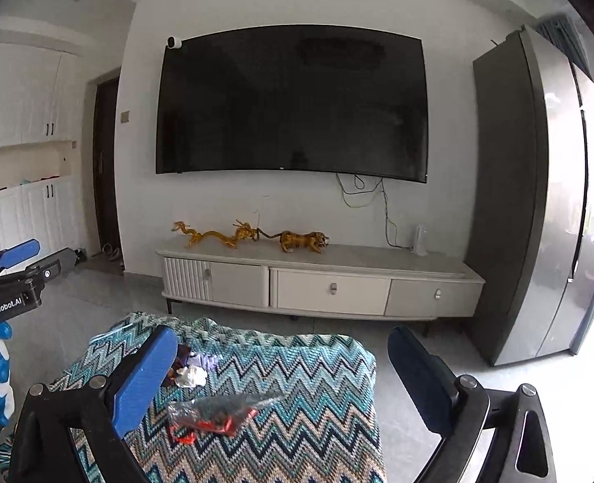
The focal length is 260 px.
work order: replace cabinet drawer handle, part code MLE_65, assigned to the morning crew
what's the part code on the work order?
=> MLE_65
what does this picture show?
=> a robot's view of a living room, with its grippers near a zigzag-patterned cloth and a wall-mounted tv in the background.
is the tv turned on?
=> no, the screen is dark
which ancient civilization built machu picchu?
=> the inca built machu picchu in the 15th century.
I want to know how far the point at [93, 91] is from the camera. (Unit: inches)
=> About 68.6in
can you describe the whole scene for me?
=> it's a living room with a big black tv on a white wall above a long, low cabinet that has golden dragon and tiger-like figures on it. a tall grey fridge stands on the right, and white cupboards and a dark doorway are on the left. in front there's a surface covered with a zigzag-patterned cloth with a few small items on it, with black and blue robot grippers around it.
